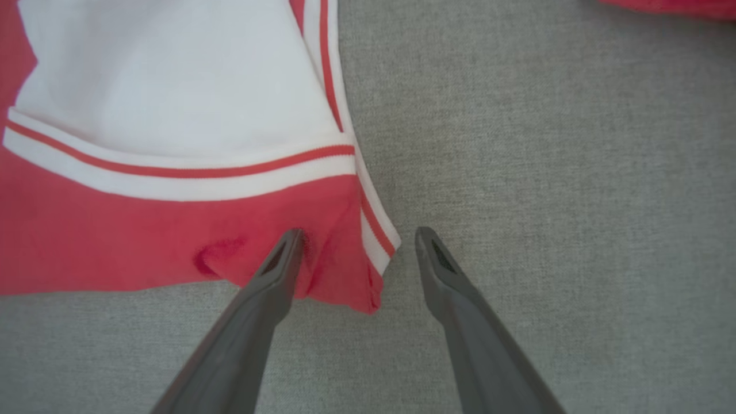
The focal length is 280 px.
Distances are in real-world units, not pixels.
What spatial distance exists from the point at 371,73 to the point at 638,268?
0.13m

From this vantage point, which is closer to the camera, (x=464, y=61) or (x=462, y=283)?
(x=462, y=283)

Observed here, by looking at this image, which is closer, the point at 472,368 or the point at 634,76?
the point at 472,368

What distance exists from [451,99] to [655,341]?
125 millimetres

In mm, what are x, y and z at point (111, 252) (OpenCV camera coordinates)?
(-114, 11, 122)

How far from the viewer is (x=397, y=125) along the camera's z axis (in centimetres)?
11.2

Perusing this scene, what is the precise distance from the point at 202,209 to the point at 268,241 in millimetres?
31

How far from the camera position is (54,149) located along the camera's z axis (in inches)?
4.75

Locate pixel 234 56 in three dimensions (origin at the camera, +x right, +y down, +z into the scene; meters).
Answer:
(-0.057, -0.073, 0.117)

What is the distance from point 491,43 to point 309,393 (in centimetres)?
16.3

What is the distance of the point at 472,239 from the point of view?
0.362 feet

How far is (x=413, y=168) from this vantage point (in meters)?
0.11

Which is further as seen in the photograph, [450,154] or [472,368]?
[450,154]

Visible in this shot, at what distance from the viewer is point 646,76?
0.10 meters

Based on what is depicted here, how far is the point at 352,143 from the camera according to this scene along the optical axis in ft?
0.36

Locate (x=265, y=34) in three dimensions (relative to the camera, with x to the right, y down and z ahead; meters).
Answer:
(-0.043, -0.081, 0.116)

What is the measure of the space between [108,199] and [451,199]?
0.15m

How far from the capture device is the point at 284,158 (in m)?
0.11

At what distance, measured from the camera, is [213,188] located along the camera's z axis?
0.12 m

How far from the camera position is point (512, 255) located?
0.11 m

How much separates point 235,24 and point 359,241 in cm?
10.5
